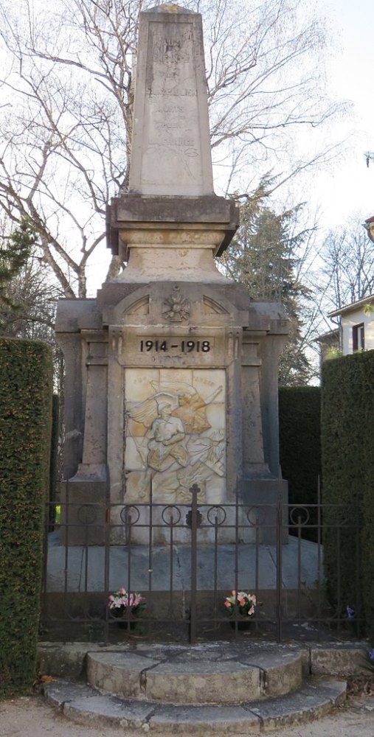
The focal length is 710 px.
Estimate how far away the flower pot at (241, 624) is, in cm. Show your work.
Edges: (230, 626), (253, 622)
Physical size ~ 18.7 cm
Size in the image = sqrt((253 - 230)**2 + (626 - 622)**2) = 23 px
Depth = focal length * physical size / size in the image = 710 * 18.7 / 23 = 577.3 cm
